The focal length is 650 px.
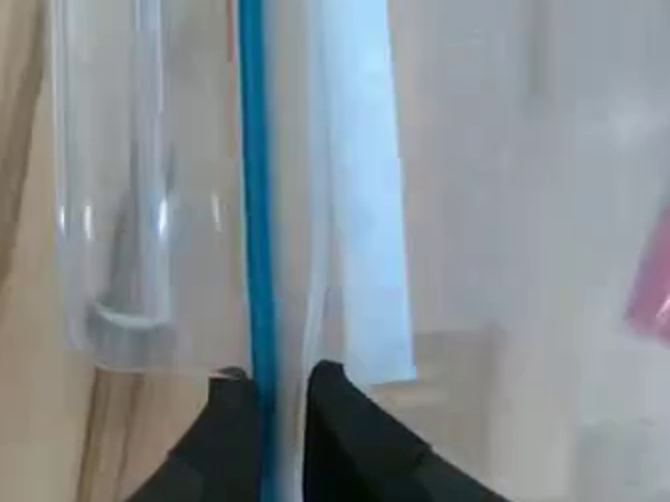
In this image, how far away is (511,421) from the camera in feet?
0.739

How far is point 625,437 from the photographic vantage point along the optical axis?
0.819 ft

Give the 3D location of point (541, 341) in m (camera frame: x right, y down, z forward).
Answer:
(0.068, 0.031, 0.232)

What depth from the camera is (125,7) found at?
0.170 m

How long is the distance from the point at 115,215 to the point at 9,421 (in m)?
0.060

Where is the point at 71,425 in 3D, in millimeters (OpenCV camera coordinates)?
(-68, 45, 157)

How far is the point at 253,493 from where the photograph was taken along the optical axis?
63 millimetres

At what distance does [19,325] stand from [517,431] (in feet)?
0.534

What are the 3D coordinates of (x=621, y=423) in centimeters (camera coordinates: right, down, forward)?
(10.1, 6.2, 24.9)

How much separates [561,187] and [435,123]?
0.176ft

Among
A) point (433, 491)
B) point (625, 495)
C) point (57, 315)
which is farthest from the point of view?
point (625, 495)

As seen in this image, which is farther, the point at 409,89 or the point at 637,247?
the point at 637,247

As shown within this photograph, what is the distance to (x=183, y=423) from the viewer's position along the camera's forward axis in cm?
17.2

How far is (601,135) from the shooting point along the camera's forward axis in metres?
0.249

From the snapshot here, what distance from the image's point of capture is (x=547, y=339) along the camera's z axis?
23.3 centimetres

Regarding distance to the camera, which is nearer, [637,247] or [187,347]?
[187,347]

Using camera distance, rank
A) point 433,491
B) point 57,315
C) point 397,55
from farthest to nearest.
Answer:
point 397,55
point 57,315
point 433,491

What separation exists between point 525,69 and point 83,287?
0.162 m

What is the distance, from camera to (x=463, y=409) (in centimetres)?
21.6

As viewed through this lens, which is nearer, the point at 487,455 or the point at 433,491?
the point at 433,491

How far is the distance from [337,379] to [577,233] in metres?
0.164

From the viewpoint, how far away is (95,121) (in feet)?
0.542
